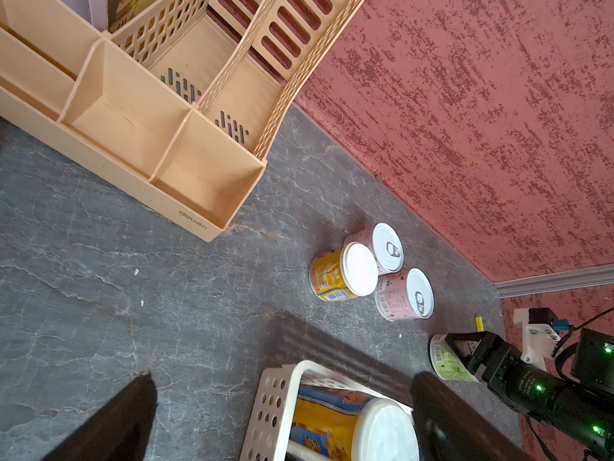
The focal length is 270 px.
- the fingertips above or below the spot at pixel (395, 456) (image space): Above.
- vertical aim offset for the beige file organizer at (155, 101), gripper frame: Up by 3.2 inches.
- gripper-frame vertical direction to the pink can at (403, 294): Down.
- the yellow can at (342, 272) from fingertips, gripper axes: Right by 2.9 inches, then down by 4.0 inches, then forward by 8.5 inches.
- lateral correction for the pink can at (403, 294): Right.
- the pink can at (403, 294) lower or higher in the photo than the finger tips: Higher.
